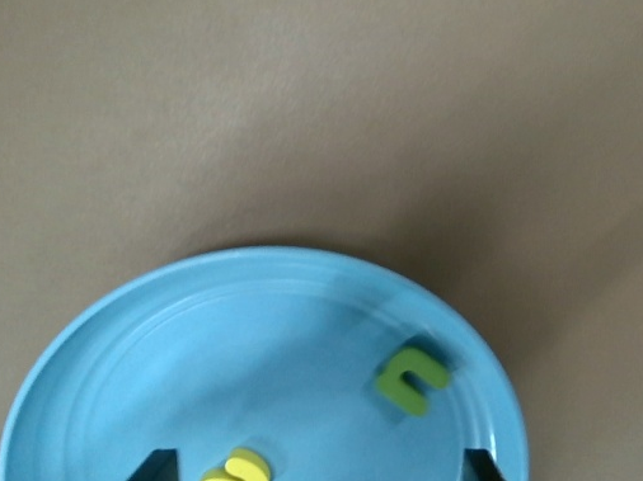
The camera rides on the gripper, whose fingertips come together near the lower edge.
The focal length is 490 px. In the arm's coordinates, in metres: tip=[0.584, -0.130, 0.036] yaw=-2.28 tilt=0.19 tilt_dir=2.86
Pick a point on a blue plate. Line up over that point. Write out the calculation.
Blue plate: at (254, 348)
Going straight down, the gripper lands at: (320, 406)
Offset right in the image ≈ -0.024 m
Offset up in the image ≈ 0.027 m
Image right, in the arm's axes = (cos(yaw), sin(yaw)) = (cos(-2.28), sin(-2.28)) = (-0.651, -0.759)
Image up, in the arm's axes = (-sin(yaw), cos(yaw)) = (0.759, -0.651)
Move = offset right * image right + offset up * image up = -0.024 * (-0.651, -0.759) + 0.027 * (0.759, -0.651) = (0.036, 0.001) m
Target = tip + move = (0.584, -0.130) + (0.036, 0.001) = (0.620, -0.129) m
Distance to move = sqrt(0.036^2 + 0.001^2) = 0.036 m
Lined up before moving (within 0.02 m)? 0.036 >= 0.02, so no
